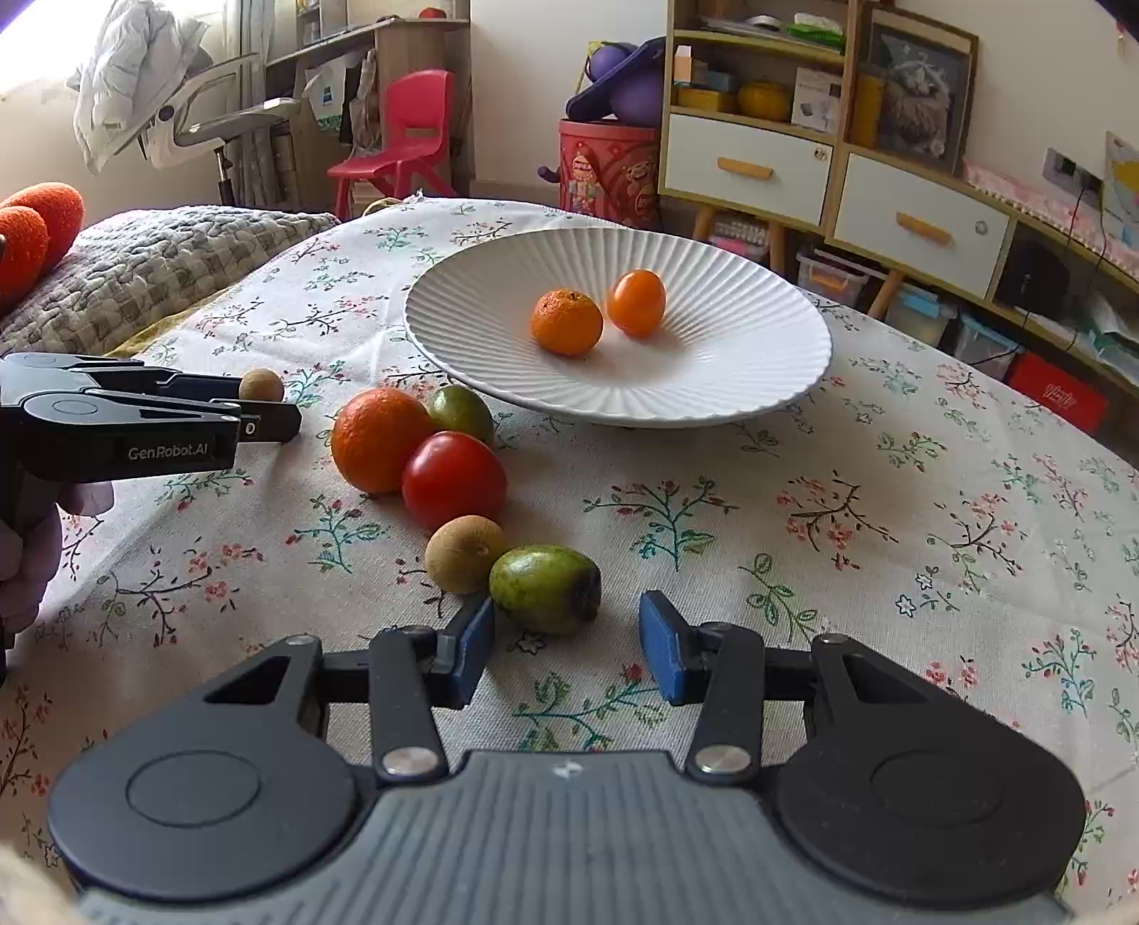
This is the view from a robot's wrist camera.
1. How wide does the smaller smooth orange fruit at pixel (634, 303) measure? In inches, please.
1.2 in
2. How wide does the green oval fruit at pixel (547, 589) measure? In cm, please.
3.2 cm
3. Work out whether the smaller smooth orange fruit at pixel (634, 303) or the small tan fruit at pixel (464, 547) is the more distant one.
the smaller smooth orange fruit
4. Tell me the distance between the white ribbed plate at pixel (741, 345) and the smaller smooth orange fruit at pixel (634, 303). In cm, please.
6.2 cm
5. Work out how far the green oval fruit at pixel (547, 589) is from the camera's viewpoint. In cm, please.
14.0 cm
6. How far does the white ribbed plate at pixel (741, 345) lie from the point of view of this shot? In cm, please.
25.9 cm
